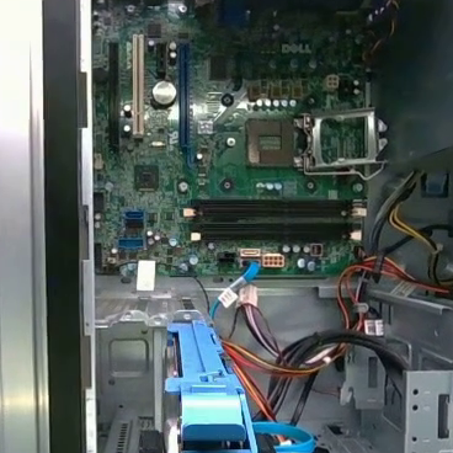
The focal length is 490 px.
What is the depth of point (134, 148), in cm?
42.9
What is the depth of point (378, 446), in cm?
41.4
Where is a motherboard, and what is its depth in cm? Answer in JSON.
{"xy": [239, 133], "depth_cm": 43.2}
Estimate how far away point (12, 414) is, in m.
0.457
